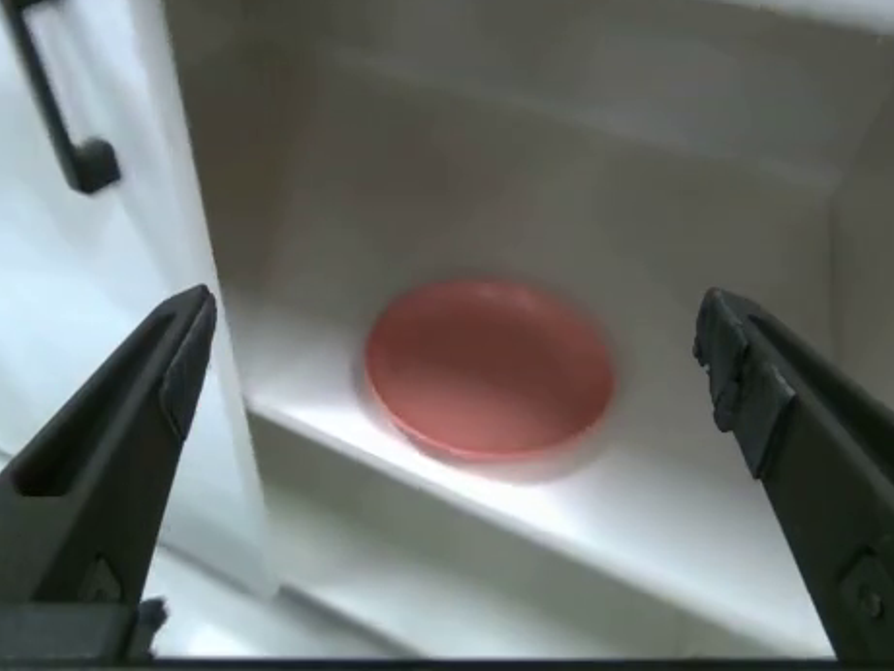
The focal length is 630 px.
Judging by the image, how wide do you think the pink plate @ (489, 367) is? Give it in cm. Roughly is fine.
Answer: 16 centimeters
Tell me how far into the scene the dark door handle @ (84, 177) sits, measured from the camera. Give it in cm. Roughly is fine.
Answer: 28 centimeters
